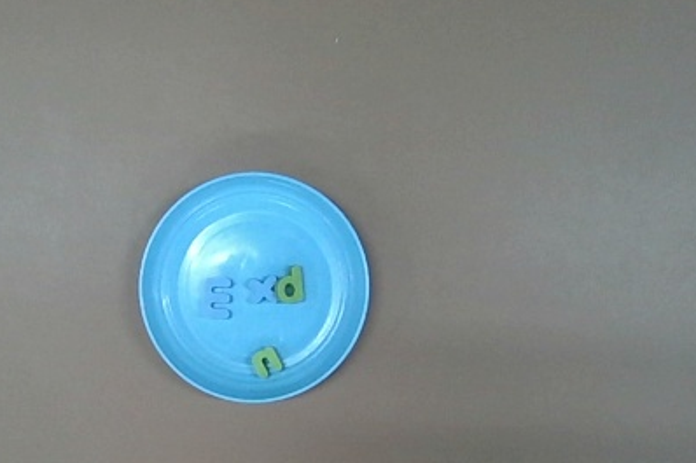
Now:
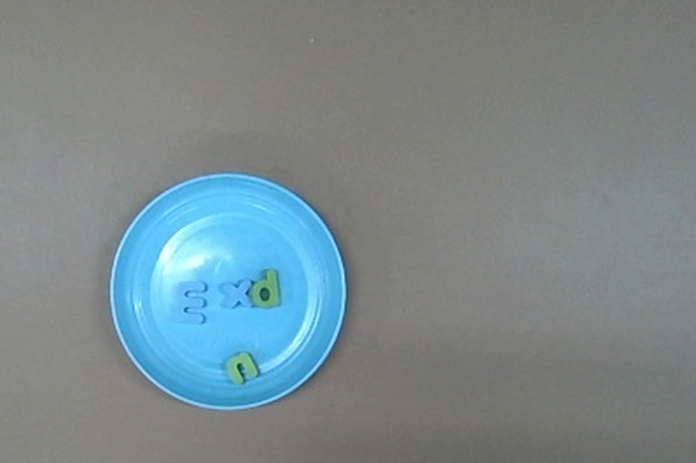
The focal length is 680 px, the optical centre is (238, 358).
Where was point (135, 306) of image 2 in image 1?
[163, 302]
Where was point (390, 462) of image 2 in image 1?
[412, 455]
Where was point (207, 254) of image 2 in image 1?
[233, 250]
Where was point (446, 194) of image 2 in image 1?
[469, 191]
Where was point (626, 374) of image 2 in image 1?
[649, 370]
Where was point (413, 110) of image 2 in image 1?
[437, 109]
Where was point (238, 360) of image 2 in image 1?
[263, 355]
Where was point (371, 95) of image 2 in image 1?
[395, 93]
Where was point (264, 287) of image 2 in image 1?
[289, 283]
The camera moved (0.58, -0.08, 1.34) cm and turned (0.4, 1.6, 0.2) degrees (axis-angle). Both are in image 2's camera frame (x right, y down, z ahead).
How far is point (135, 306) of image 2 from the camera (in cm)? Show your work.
Same point in image 1: (163, 302)
Lens distortion: small
With the camera's turn undone = (163, 302) rotated by (-0.4, -1.6, -0.2) degrees = (144, 307)
Disparity in x = 144 − 135 = 9 px, too small to triangulate
Depth ≈ 58.6 cm
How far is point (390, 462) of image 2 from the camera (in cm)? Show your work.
Same point in image 1: (412, 455)
Lens distortion: small
With the camera's turn undone = (412, 455) rotated by (-0.4, -1.6, -0.2) degrees = (392, 459)
Disparity in y = 459 − 462 = -3 px, too small to triangulate
Depth ≈ 61.6 cm
